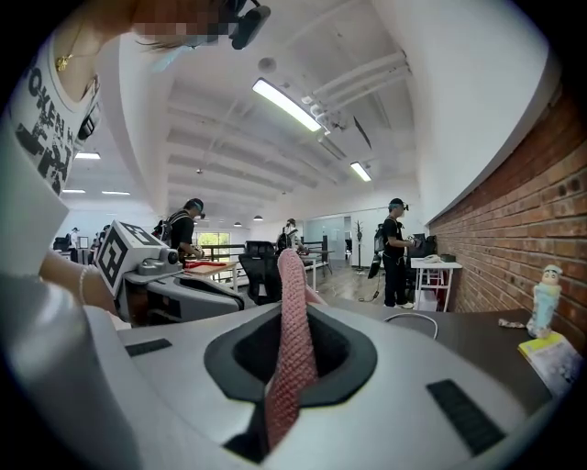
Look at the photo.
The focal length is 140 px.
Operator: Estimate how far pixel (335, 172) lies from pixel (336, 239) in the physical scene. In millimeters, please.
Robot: 2658 millimeters.
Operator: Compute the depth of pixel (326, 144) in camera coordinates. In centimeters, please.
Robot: 233.5 centimeters.
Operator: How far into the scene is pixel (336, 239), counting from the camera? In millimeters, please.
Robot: 5629 millimeters.
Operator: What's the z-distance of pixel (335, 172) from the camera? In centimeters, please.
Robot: 456.2 centimeters.
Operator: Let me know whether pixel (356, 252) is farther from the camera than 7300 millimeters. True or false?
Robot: False.
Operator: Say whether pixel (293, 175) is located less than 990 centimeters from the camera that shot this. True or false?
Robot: True.
